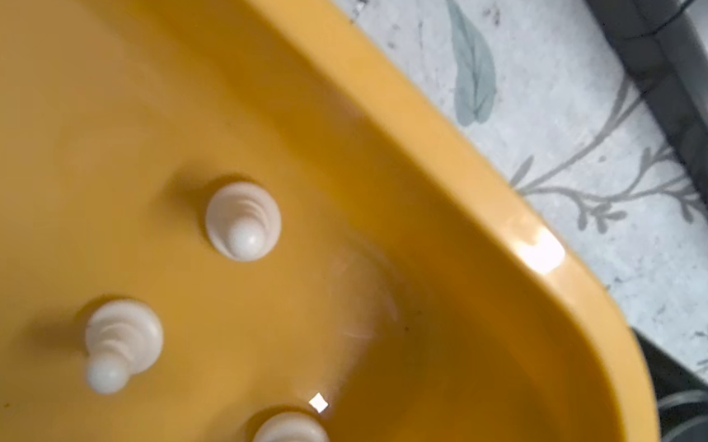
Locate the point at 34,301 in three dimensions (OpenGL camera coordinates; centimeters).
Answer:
(-6.9, -1.7, -11.8)

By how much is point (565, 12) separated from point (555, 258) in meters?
0.082

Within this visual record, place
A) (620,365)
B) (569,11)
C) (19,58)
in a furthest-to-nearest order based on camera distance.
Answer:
(569,11)
(19,58)
(620,365)

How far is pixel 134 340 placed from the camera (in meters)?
0.116

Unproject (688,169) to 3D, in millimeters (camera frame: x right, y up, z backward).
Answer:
(83, 11, -143)

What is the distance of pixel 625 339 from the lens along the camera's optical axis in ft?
0.238

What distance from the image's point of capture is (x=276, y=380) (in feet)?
0.427

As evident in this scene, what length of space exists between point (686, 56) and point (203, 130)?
10.1 cm

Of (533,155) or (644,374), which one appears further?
(533,155)

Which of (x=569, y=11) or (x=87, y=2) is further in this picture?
(x=569, y=11)

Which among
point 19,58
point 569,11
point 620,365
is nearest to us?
point 620,365

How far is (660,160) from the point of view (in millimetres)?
142

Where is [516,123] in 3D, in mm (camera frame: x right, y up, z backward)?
(38, 20, -135)

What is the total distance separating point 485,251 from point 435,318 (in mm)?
60

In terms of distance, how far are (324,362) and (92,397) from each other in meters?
0.054

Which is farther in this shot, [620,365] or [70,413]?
[70,413]

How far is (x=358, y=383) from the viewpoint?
134 millimetres

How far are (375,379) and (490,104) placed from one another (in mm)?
66

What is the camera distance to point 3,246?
11.5 centimetres

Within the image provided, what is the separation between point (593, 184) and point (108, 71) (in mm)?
112

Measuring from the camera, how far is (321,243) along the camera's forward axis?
4.98 inches

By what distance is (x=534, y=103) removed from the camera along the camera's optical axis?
0.134 m

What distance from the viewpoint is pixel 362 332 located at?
0.132 m
